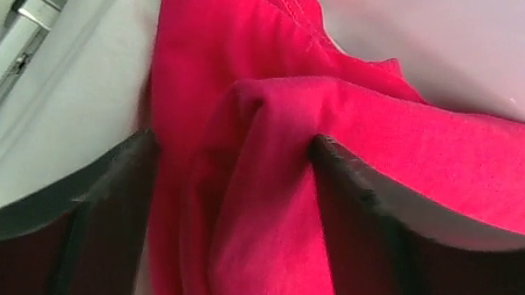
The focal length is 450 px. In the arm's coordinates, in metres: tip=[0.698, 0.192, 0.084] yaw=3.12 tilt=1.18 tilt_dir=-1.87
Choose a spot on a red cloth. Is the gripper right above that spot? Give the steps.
Red cloth: at (221, 234)
Spot straight below the gripper: (234, 148)
Offset right in the image ≈ -0.013 m
Offset up in the image ≈ -0.025 m
Image right, in the arm's axes = (cos(yaw), sin(yaw)) = (cos(3.12), sin(3.12)) = (-1.000, 0.022)
Image up, in the arm's axes = (-sin(yaw), cos(yaw)) = (-0.022, -1.000)
Move = offset right × image right + offset up × image up = -0.013 × (-1.000, 0.022) + (-0.025) × (-0.022, -1.000) = (0.014, 0.025) m
Goal = tip + move = (0.698, 0.192) + (0.014, 0.025) = (0.712, 0.217) m
Length of the move = √(0.014² + 0.025²) = 0.029 m
Lined up (within 0.02 m)? 0.029 ≥ 0.02, so no
